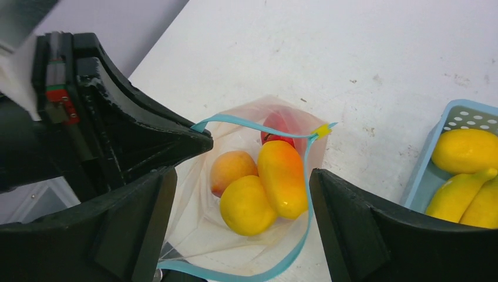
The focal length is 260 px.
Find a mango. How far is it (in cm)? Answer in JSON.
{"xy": [281, 170], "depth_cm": 29.3}
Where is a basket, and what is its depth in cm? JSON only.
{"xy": [467, 114], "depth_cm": 31.9}
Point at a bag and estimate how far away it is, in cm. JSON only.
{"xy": [220, 255], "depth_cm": 41.7}
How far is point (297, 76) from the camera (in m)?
0.481
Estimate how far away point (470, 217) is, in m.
0.315
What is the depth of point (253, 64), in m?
0.516
